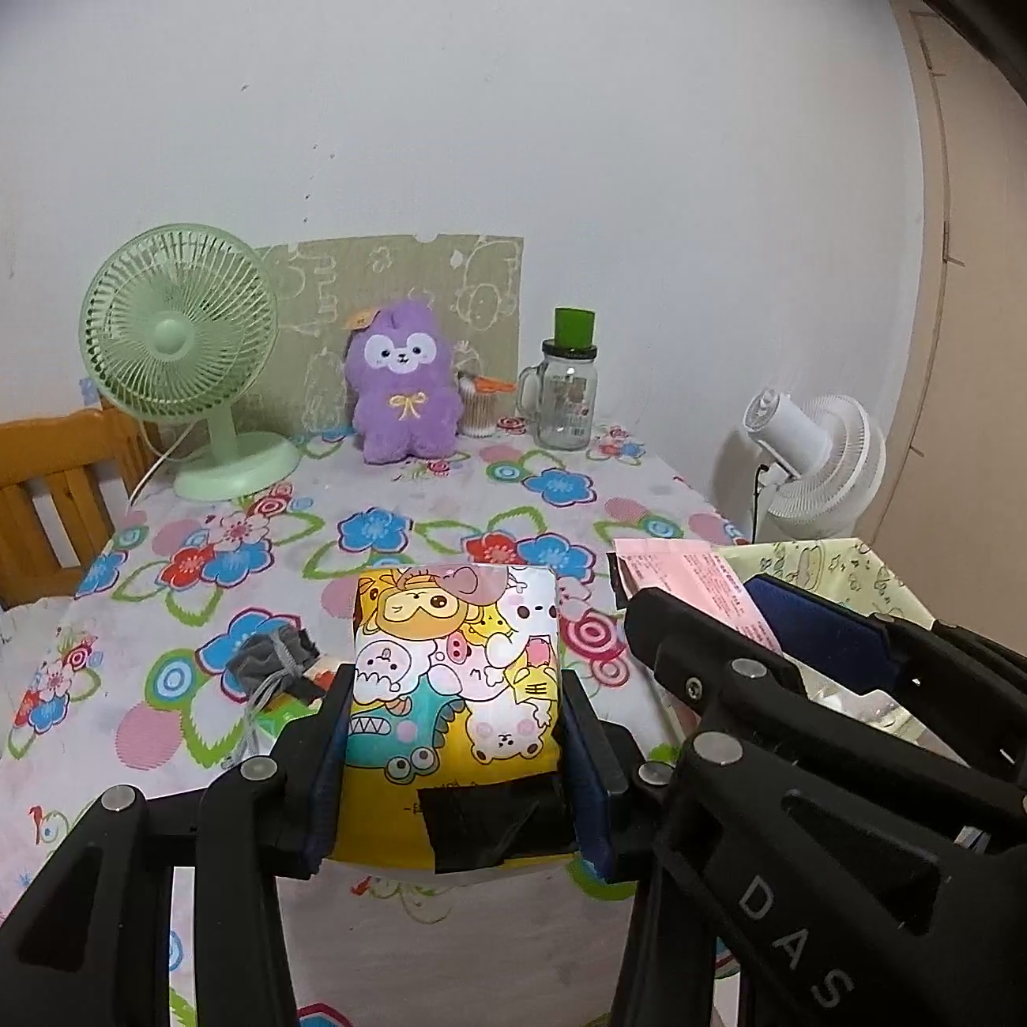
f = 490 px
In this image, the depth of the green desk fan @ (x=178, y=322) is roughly 15 inches.
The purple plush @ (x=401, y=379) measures 5 inches across.
